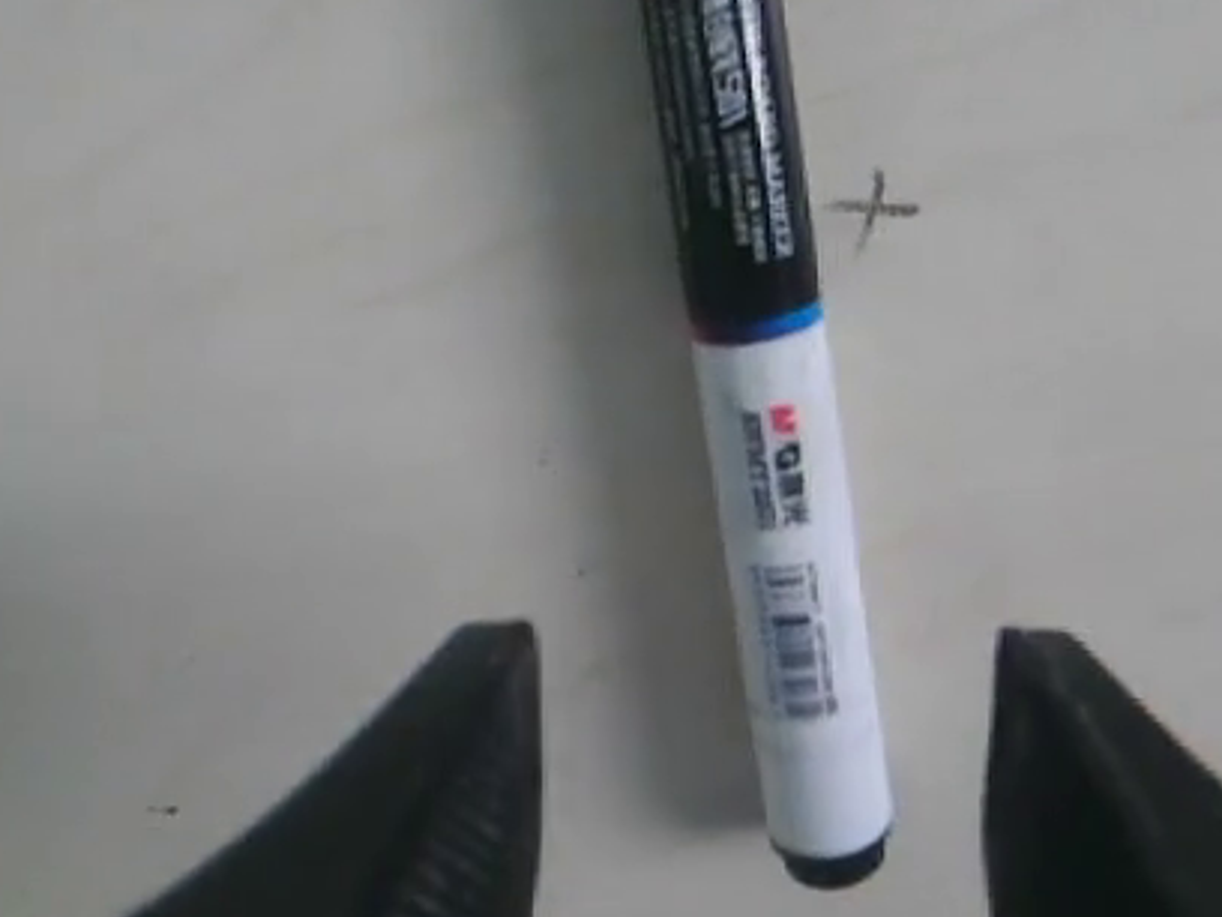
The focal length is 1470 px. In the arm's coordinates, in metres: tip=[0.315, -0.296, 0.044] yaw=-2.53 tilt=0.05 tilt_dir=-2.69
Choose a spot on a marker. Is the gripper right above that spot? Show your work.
Marker: pixel (759, 382)
Where the gripper would land: (761, 503)
Offset right in the picture ≈ 0.000 m
Offset up in the picture ≈ 0.014 m
Picture right, in the arm's axes = (cos(yaw), sin(yaw)) = (cos(-2.53), sin(-2.53)) = (-0.819, -0.574)
Picture up, in the arm's axes = (-sin(yaw), cos(yaw)) = (0.574, -0.819)
Move = offset right × picture right + offset up × picture up = 0.000 × (-0.819, -0.574) + 0.014 × (0.574, -0.819) = (0.008, -0.011) m
New position = tip + move = (0.315, -0.296) + (0.008, -0.011) = (0.323, -0.307) m
Distance to move = √(0.008² + (-0.011)²) = 0.014 m
Lined up (within 0.02 m)? 0.014 < 0.02, so yes
